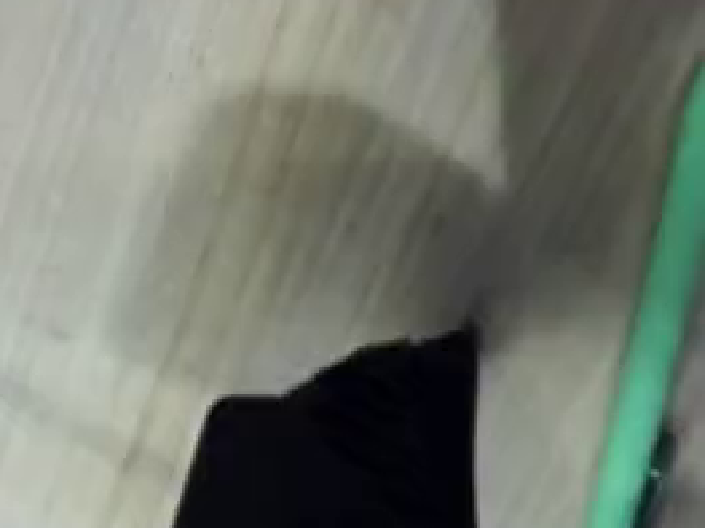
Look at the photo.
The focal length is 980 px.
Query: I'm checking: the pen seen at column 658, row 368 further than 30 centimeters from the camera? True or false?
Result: False.
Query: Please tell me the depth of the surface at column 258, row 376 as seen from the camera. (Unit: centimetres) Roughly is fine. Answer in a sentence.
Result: The camera sees the surface at column 258, row 376 at a depth of 21 centimeters.
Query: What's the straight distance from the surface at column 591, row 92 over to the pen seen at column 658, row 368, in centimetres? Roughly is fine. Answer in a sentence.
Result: Measured in 3D, the distance from the surface at column 591, row 92 to the pen seen at column 658, row 368 is 6 centimeters.
